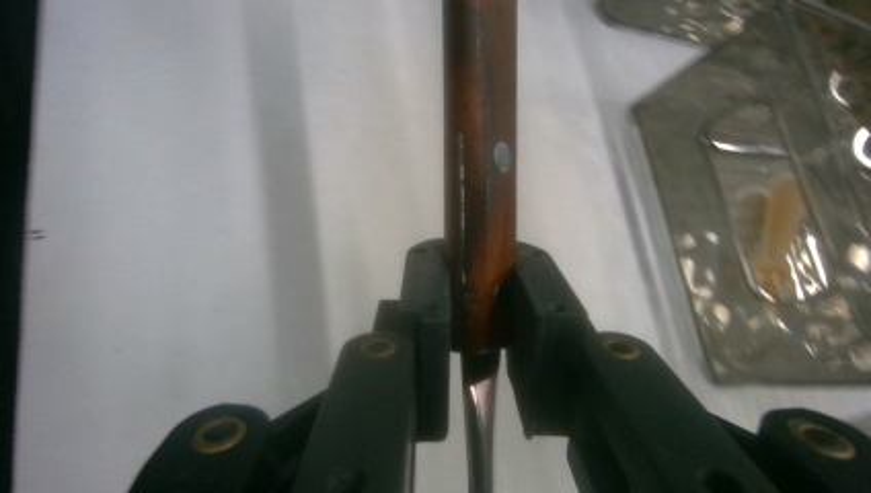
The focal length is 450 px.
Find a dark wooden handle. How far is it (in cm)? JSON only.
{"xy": [479, 21], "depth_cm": 8.1}
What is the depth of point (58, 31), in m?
0.127
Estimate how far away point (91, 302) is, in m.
0.113
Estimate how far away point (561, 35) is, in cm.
22.9
